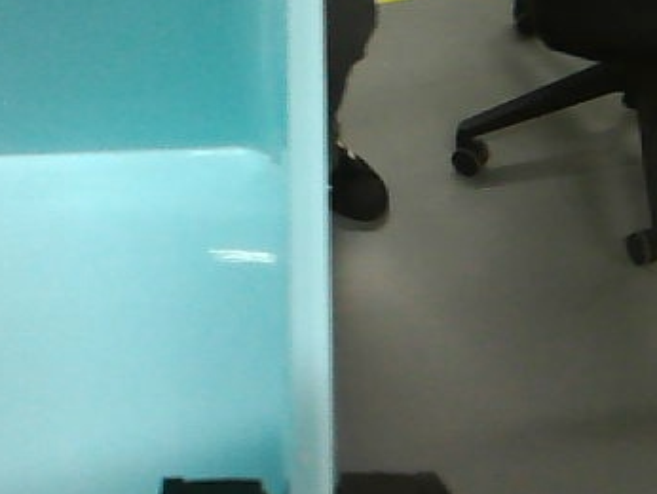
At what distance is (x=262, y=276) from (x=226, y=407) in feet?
0.125

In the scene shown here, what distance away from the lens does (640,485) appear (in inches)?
47.87

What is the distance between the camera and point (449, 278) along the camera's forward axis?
142.4 cm

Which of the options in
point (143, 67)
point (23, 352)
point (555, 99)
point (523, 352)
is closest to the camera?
point (23, 352)

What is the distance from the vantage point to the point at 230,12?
0.859 ft

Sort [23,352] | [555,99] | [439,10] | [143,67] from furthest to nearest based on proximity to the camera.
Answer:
1. [439,10]
2. [555,99]
3. [143,67]
4. [23,352]

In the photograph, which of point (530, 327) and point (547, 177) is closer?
point (530, 327)

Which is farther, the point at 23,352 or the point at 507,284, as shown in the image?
the point at 507,284

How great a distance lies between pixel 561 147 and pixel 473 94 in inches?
7.33

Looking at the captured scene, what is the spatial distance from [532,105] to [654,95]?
175 mm

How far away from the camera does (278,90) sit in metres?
0.257

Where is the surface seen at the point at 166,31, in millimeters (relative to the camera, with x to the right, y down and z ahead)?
(-45, -60, 263)

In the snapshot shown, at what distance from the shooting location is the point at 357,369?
1331 mm

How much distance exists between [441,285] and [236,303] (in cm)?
117.0

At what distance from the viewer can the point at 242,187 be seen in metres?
0.273

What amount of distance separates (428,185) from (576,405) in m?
0.440

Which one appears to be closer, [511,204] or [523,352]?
[523,352]

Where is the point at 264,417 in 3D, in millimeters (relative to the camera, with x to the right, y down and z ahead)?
(-18, 47, 258)

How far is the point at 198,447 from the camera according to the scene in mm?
256

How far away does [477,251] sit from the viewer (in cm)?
145.1

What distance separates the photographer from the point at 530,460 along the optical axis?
1.240 metres

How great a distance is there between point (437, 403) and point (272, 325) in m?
1.062

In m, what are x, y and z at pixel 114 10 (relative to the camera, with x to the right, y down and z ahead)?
(-0.059, -0.065, 0.258)
